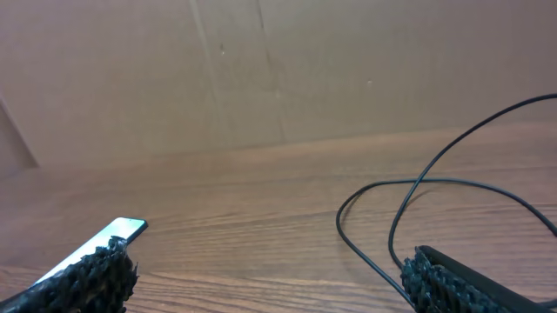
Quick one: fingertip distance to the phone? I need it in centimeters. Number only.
44.3
